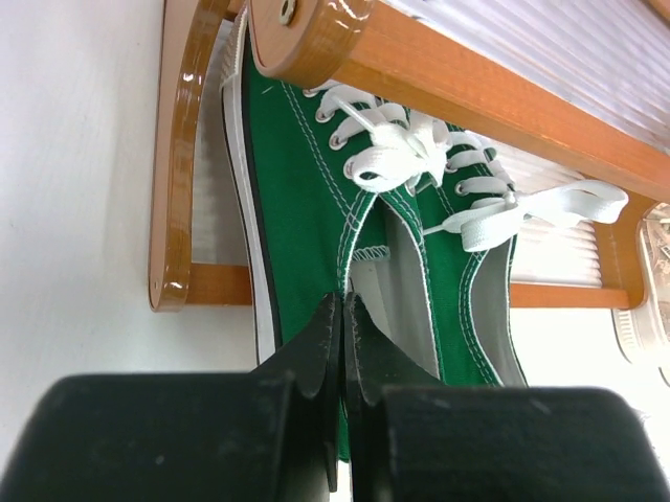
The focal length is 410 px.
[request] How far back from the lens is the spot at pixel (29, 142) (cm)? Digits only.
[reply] 18.5
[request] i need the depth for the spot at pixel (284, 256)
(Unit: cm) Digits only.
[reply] 16.5
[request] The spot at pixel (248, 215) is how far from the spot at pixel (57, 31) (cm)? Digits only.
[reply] 14.3
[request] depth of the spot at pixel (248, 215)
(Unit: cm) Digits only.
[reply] 16.8
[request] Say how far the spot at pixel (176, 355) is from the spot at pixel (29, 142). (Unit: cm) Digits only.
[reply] 11.9
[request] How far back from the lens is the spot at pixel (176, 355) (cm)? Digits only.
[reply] 20.2
